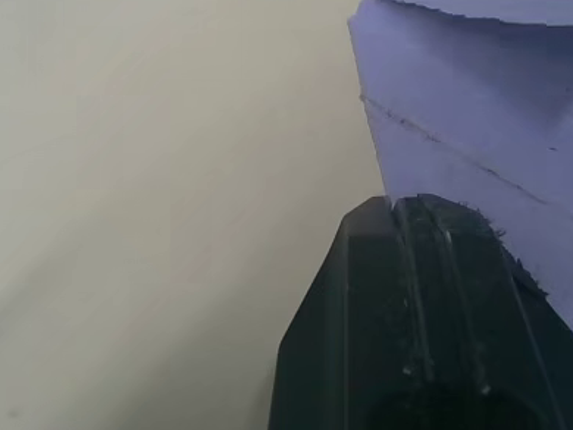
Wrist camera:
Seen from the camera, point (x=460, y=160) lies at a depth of 10.1 centimeters.
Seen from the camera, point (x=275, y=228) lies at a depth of 10.3 centimeters.
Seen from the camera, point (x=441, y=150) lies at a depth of 10.3 centimeters.
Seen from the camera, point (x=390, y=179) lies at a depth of 10.2 centimeters.
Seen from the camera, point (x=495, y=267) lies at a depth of 6.7 centimeters.
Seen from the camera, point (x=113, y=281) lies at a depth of 10.3 centimeters.
